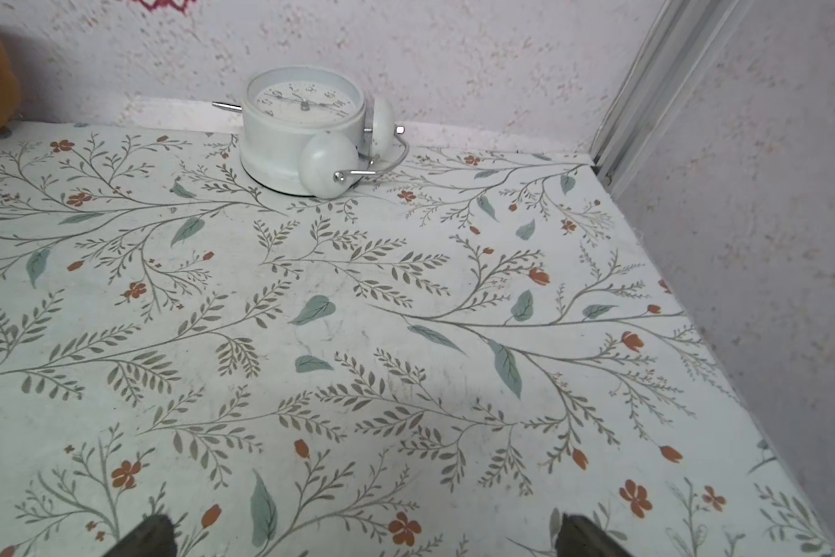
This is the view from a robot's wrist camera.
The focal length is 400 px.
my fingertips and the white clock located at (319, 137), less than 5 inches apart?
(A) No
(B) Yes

A

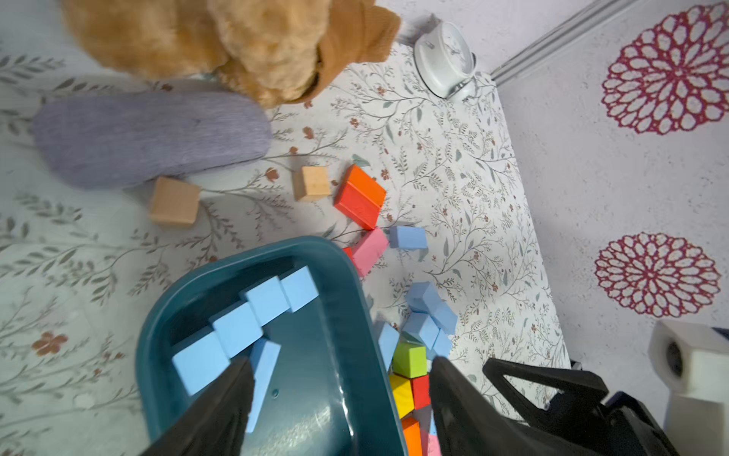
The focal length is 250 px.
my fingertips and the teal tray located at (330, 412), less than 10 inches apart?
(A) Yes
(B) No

A

